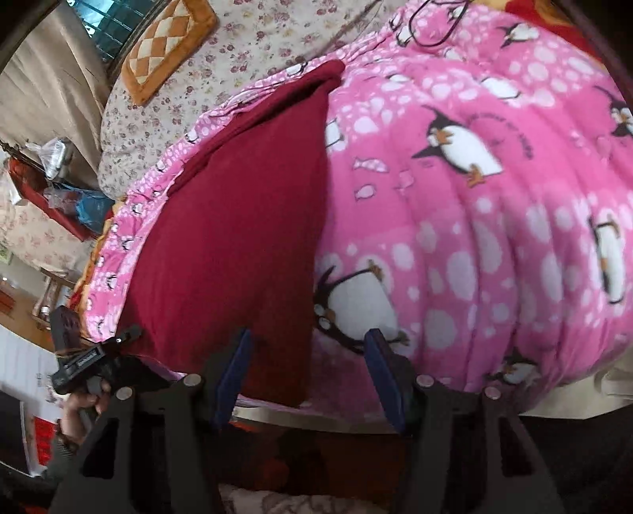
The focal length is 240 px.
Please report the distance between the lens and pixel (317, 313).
13.9 centimeters or so.
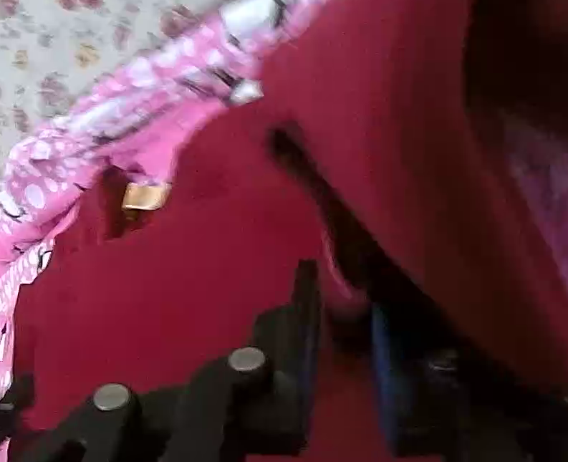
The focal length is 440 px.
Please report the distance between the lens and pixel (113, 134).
29.9 centimeters or so.
